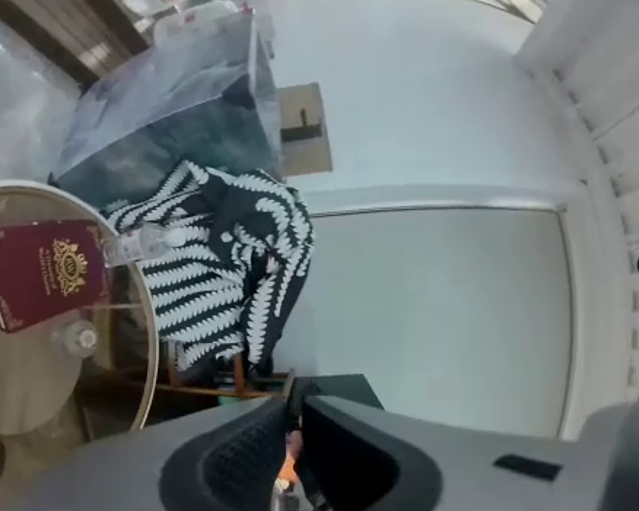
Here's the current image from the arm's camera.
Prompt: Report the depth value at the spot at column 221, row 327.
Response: 53.5 cm

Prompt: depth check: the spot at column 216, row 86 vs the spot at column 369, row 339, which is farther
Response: the spot at column 369, row 339

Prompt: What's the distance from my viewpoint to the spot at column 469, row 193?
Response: 105.8 cm

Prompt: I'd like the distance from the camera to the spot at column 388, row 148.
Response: 100.5 cm

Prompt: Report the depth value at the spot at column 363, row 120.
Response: 103.7 cm

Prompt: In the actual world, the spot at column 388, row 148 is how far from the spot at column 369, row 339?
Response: 92.0 cm

